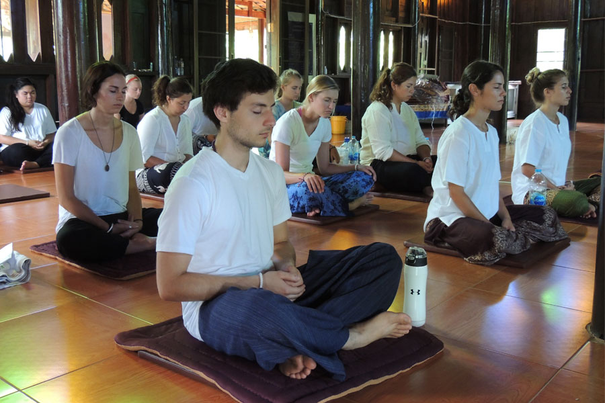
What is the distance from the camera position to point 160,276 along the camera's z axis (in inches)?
70.2

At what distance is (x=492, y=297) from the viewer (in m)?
2.74

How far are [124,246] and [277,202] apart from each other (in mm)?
1417

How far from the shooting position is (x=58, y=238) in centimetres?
316

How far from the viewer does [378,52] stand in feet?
22.1

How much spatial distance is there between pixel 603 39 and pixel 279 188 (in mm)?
13982

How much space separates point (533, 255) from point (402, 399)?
5.65 feet

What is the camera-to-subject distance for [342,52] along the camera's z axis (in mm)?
12109

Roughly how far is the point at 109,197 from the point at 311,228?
134 centimetres

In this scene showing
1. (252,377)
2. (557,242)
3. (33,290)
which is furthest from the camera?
(557,242)

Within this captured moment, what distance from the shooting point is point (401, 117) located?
519 centimetres

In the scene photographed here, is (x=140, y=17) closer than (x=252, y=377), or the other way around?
(x=252, y=377)

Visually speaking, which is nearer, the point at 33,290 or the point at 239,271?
the point at 239,271

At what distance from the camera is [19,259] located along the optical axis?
2.95 metres

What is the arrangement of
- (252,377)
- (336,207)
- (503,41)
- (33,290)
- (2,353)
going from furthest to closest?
(503,41) → (336,207) → (33,290) → (2,353) → (252,377)

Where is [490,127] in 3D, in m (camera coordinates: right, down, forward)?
(0.98, -0.39, 3.30)

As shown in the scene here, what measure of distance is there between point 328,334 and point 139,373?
64 centimetres

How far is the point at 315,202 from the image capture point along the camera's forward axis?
4270 mm

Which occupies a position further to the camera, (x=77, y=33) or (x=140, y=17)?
(x=140, y=17)

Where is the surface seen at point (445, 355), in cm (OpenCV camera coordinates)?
(49, 53, 215)

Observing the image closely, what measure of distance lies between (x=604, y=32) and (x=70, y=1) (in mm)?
12421

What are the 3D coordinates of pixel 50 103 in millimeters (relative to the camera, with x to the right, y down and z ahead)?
(-3241, -1268, 8125)

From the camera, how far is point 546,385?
75.7 inches
